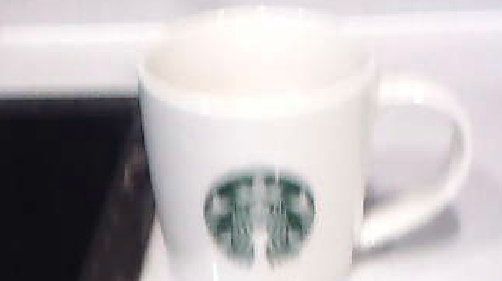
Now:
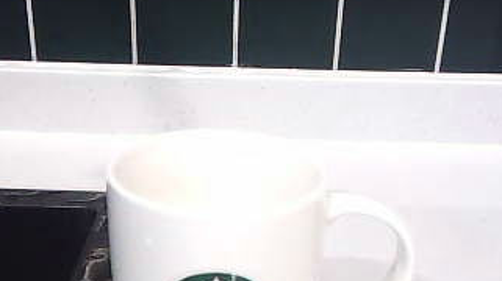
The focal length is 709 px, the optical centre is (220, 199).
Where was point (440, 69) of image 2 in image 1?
out of view
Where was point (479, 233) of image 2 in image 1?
out of view
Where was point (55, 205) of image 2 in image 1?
[90, 106]
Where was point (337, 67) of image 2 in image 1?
out of view
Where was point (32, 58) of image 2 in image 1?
out of view
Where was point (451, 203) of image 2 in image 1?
out of view
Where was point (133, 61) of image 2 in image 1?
out of view
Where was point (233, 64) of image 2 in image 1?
out of view
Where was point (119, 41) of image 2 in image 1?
out of view
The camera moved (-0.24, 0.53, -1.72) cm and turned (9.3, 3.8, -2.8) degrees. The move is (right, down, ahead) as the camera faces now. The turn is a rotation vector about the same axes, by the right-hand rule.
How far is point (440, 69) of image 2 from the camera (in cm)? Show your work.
Match in image 1: out of view, so can't triangulate
Estimated depth ≈ 54.5 cm
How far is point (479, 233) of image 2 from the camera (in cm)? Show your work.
Match in image 1: out of view, so can't triangulate
Estimated depth ≈ 42.9 cm
